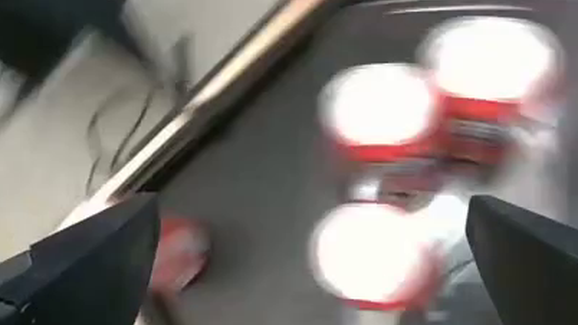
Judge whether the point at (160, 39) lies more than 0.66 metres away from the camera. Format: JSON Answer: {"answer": true}
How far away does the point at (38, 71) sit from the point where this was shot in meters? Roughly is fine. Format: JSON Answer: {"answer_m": 1.7}
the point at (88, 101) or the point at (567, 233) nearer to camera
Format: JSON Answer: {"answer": "point at (567, 233)"}
